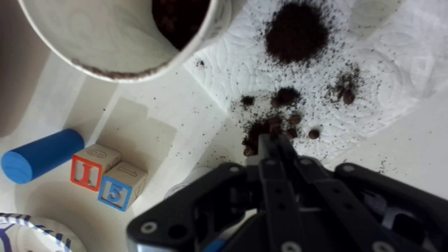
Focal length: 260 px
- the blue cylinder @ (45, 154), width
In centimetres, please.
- 2.8 cm
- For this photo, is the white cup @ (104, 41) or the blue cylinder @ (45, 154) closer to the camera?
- the white cup
